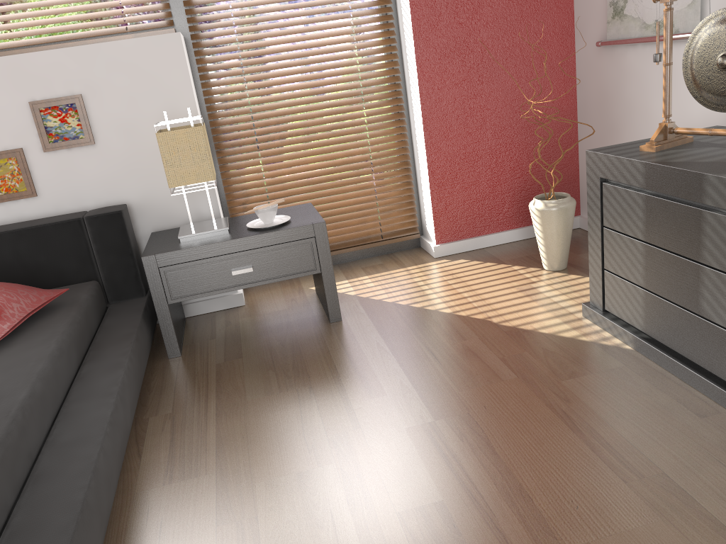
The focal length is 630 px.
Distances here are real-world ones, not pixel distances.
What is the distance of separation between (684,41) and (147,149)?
2142 millimetres

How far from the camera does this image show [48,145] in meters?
2.54

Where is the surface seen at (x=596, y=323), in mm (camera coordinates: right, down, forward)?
(821, 181, 2209)

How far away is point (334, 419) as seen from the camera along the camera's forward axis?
6.15ft

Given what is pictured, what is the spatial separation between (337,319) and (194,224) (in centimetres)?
72

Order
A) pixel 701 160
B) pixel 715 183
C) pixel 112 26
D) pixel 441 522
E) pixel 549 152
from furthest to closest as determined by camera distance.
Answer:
pixel 549 152 → pixel 112 26 → pixel 701 160 → pixel 715 183 → pixel 441 522

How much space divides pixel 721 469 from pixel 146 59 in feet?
7.90

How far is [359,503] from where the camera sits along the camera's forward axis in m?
1.50

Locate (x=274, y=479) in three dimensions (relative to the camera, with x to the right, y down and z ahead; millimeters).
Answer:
(-231, 542, 1644)

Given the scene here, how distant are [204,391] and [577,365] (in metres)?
1.24

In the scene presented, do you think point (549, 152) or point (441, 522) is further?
point (549, 152)

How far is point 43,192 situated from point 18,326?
715 mm

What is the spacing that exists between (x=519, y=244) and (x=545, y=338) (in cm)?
108

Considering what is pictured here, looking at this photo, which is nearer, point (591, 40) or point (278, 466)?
point (278, 466)

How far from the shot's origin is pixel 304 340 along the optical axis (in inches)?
96.3

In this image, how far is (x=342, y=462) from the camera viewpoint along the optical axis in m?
1.67

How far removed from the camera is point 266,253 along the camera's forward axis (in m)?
2.43

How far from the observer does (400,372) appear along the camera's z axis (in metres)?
2.09

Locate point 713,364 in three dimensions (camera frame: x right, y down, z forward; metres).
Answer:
(0.94, 0.25, 1.69)

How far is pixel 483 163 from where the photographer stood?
309 centimetres

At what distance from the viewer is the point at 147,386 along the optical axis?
2.26m

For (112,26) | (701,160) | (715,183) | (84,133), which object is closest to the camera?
(715,183)

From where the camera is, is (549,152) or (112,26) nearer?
(112,26)
